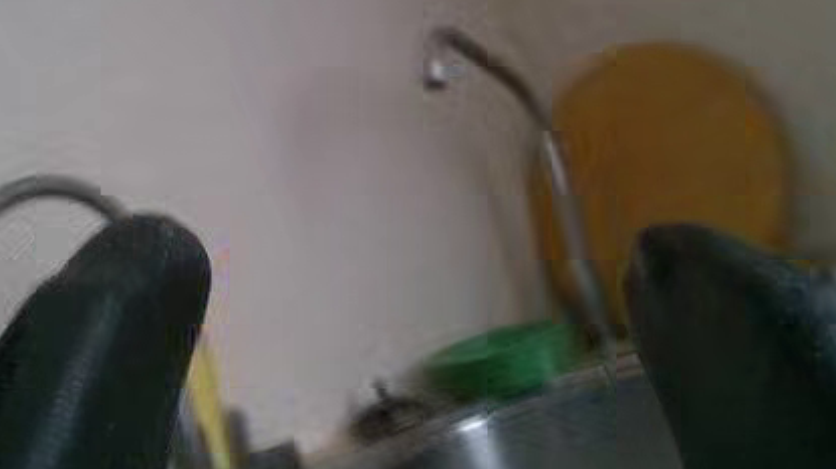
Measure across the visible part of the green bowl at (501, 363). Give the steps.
True size ≈ 13.6 cm
Edge pixels: (428, 382), (570, 346)
Size in pixels = sqrt((570 - 428)^2 + (382 - 346)^2) = 146 px
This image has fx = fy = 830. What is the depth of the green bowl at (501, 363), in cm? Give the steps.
Distance = focal length * true size / size in pixels = 830 * 13.6 / 146 = 77.3 cm
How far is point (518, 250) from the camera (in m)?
0.914
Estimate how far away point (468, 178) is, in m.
0.901
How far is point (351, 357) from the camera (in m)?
0.775
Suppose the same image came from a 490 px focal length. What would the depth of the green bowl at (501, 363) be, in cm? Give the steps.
Distance = focal length * true size / size in pixels = 490 * 13.6 / 146 = 45.6 cm
